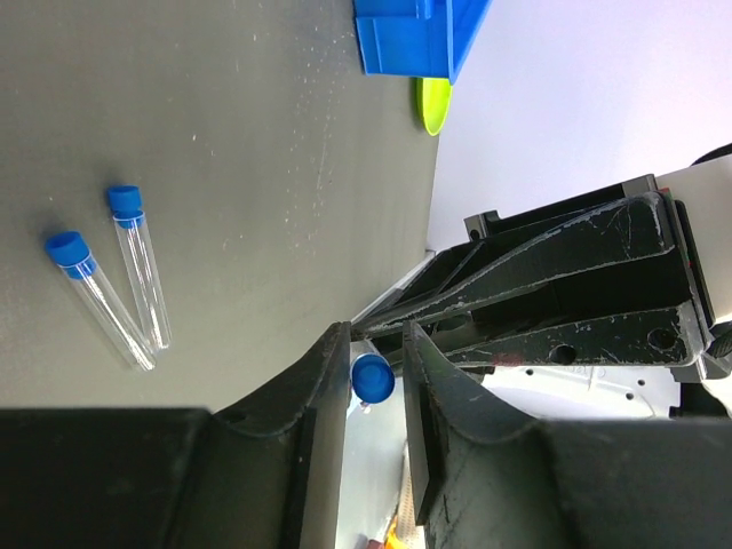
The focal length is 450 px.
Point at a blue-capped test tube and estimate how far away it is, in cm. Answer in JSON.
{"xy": [126, 199], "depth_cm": 19.2}
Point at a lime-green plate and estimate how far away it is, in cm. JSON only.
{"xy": [432, 90], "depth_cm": 60.5}
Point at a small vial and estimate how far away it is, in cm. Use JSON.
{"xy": [66, 248], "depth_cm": 17.1}
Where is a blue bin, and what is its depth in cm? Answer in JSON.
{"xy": [423, 39], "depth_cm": 36.4}
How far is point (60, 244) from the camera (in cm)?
17.1
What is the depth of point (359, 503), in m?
0.673
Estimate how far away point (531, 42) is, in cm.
69.5
